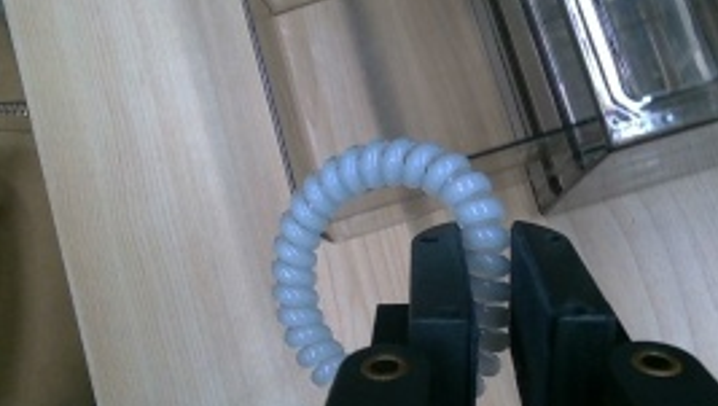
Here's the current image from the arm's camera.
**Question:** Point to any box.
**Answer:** <676, 17>

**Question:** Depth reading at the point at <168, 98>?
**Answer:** 27.5 centimetres.

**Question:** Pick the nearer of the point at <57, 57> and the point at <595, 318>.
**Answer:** The point at <595, 318>.

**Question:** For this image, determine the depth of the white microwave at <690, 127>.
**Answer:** No white microwave visible.

